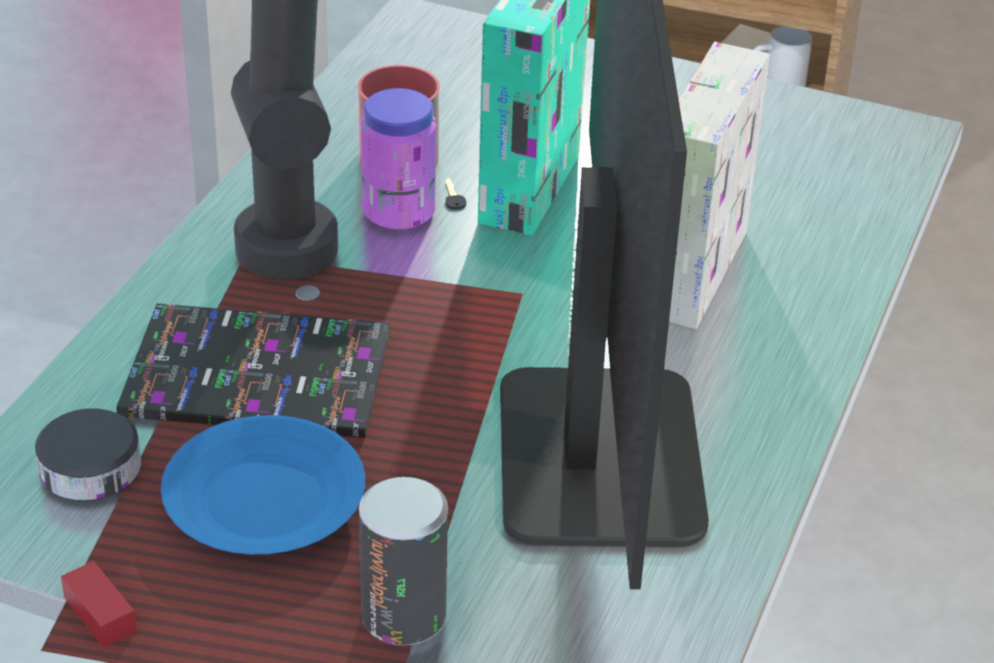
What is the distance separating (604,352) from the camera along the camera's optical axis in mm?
1572

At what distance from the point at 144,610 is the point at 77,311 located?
184.6 centimetres

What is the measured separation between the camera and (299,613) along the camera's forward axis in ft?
5.00

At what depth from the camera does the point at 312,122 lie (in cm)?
176.6

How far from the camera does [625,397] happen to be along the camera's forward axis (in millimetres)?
1409

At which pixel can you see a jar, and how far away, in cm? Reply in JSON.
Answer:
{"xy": [398, 158], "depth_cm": 187.4}

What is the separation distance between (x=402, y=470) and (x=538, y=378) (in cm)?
16.4

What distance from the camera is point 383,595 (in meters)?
1.47

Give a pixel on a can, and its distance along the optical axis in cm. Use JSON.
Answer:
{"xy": [88, 454], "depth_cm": 161.0}

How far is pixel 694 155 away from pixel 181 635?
1.984 feet

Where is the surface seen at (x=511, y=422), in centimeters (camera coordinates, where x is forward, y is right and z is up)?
(169.5, 1.2, -7.9)

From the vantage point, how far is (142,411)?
1694 mm

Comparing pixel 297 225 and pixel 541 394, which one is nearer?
pixel 541 394

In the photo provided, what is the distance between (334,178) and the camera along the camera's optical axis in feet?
6.56

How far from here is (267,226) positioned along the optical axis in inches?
72.76

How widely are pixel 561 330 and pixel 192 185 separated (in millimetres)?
1912

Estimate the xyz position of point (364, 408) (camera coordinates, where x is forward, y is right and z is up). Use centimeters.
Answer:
(170.2, -11.5, -6.7)

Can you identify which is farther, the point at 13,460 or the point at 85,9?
the point at 85,9

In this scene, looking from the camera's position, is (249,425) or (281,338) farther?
(281,338)
